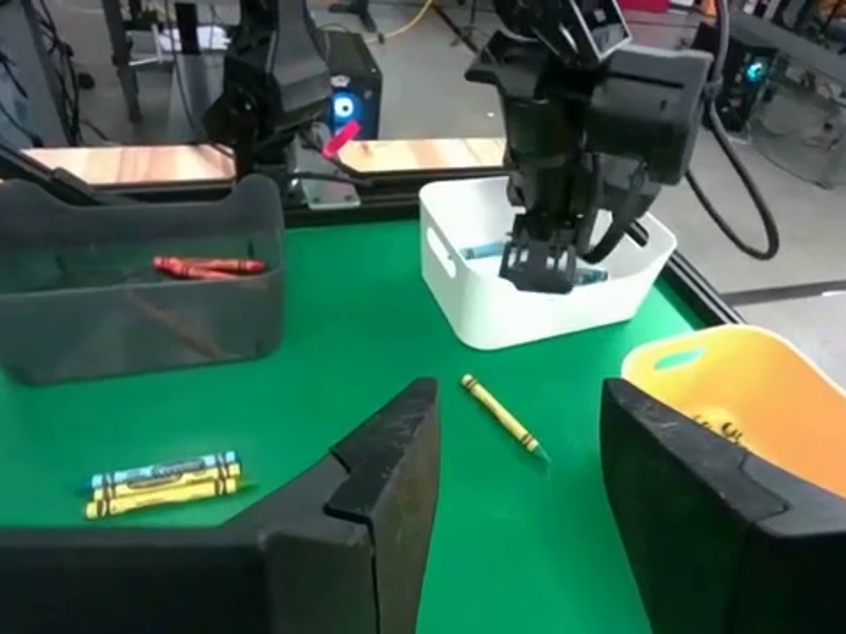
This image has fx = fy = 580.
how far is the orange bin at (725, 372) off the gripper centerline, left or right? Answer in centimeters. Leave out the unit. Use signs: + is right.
17
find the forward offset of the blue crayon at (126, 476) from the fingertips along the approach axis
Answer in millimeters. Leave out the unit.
182
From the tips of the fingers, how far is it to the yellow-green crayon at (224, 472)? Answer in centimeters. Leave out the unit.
30
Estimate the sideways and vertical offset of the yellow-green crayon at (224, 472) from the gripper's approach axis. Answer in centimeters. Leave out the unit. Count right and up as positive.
(-16, -16)
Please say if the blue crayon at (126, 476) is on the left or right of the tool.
left
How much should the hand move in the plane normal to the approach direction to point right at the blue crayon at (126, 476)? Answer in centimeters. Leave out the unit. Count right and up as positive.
(-22, -15)
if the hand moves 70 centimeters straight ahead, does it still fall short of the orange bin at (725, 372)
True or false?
False.
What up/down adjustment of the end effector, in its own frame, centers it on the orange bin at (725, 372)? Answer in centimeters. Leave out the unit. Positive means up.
-14
